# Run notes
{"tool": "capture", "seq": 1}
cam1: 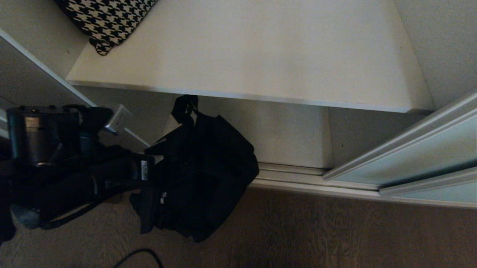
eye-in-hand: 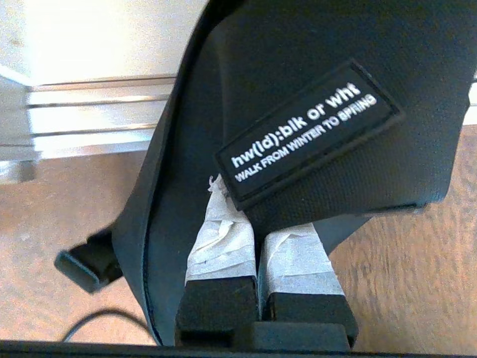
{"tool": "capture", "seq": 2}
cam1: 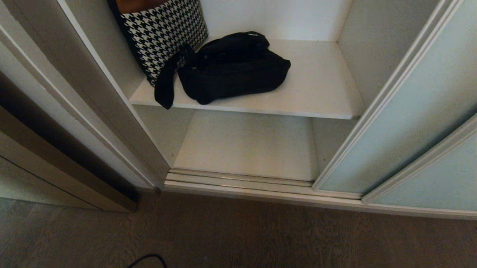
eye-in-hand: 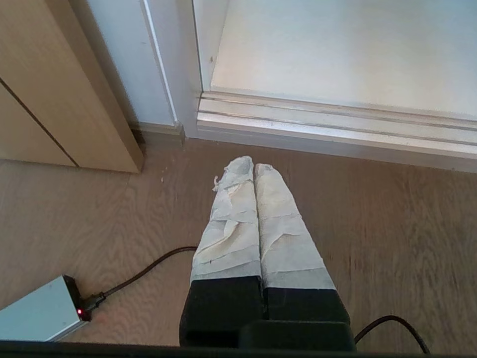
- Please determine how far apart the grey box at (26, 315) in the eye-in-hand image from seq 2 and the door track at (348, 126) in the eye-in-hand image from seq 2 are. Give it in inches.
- 31.0 inches
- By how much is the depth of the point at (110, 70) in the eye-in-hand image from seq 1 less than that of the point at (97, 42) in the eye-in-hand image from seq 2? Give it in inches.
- 3.1 inches
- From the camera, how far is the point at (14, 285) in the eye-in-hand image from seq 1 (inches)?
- 20.1 inches
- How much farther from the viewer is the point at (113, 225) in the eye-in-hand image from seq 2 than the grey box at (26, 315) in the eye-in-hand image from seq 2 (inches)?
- 5.6 inches
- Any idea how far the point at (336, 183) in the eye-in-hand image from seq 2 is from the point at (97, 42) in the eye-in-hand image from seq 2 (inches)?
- 23.5 inches
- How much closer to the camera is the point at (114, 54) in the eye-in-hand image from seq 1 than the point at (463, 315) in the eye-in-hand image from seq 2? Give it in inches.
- 8.2 inches
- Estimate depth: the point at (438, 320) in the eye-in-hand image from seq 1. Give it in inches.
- 27.7 inches
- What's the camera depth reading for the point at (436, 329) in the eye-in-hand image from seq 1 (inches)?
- 27.7 inches
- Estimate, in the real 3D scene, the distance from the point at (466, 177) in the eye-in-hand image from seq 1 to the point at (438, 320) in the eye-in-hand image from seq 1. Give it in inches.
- 12.2 inches
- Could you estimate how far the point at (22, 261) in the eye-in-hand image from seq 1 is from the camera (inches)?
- 20.2 inches
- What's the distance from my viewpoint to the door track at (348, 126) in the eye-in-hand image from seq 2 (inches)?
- 30.7 inches
